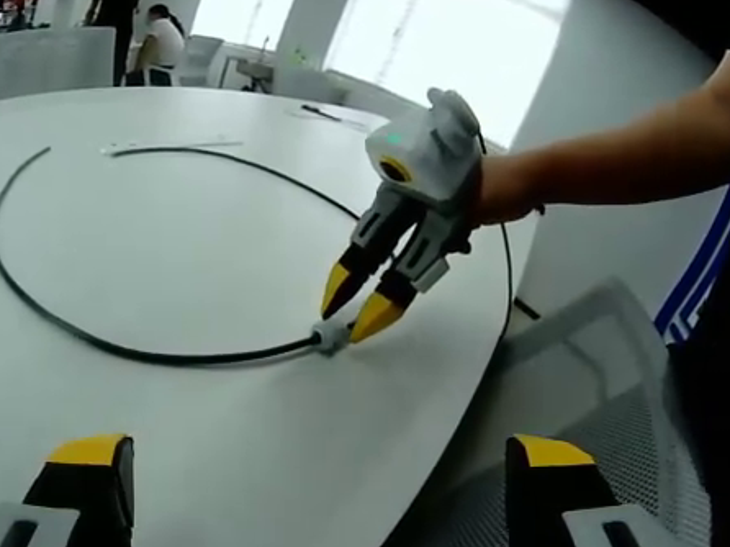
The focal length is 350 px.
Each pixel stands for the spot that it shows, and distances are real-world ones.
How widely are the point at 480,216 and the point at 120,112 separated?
775 millimetres

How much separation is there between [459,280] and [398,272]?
25.7cm

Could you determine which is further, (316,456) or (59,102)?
(59,102)

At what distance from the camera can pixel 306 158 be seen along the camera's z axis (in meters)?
0.69

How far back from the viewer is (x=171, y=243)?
30.3 centimetres

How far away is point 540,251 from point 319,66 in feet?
8.12

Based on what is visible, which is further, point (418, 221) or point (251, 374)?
point (418, 221)

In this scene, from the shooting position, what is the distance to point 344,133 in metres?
1.10

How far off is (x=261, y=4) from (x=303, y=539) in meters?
4.38

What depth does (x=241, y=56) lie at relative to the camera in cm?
285.3

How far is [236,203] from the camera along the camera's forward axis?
16.52 inches

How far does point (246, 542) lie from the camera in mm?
134

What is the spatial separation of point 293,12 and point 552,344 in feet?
12.31

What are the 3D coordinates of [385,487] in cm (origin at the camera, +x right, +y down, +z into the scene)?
(1.8, 14.0, 19.8)

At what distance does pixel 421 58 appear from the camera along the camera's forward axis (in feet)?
7.69

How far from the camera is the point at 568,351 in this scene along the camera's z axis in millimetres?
331

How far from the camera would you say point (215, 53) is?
263.8 cm

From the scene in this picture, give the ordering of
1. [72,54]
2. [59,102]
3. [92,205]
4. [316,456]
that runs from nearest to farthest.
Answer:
1. [316,456]
2. [92,205]
3. [59,102]
4. [72,54]

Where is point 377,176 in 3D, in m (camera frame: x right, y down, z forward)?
(0.032, -0.226, 0.783)

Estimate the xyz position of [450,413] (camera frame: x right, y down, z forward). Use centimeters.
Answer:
(7.7, 12.0, 27.8)

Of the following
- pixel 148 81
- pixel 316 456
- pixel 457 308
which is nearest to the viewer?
pixel 316 456

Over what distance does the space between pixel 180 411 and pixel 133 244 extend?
185mm
